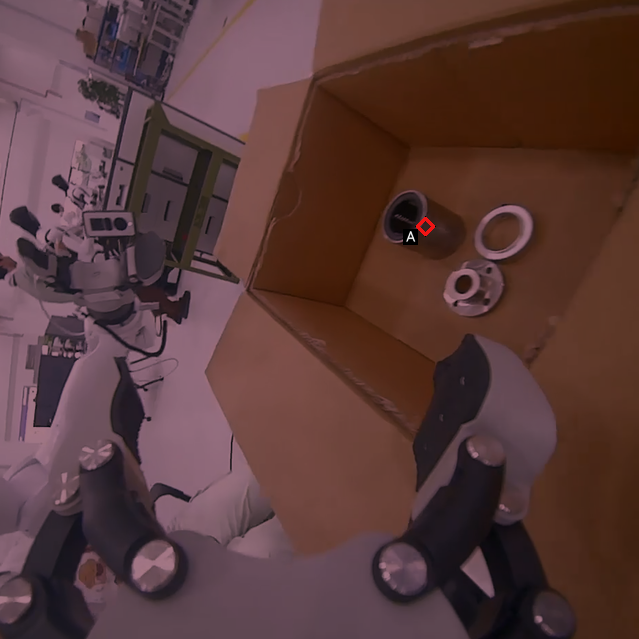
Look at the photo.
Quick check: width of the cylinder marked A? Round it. About 5 centimetres across.
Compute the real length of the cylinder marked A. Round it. I make the cylinder marked A about 9 centimetres.
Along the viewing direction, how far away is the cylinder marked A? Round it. The camera is 30 centimetres from the cylinder marked A.
